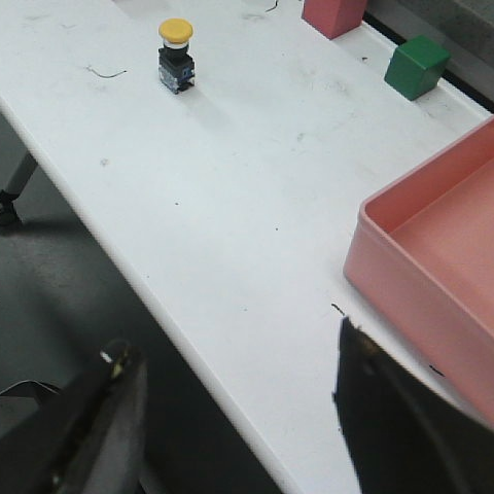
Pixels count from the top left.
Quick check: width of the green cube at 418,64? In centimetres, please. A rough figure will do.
6
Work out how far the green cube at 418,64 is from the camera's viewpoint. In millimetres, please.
588
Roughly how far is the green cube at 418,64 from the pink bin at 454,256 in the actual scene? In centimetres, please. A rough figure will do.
24
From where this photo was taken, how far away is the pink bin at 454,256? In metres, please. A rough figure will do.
0.50
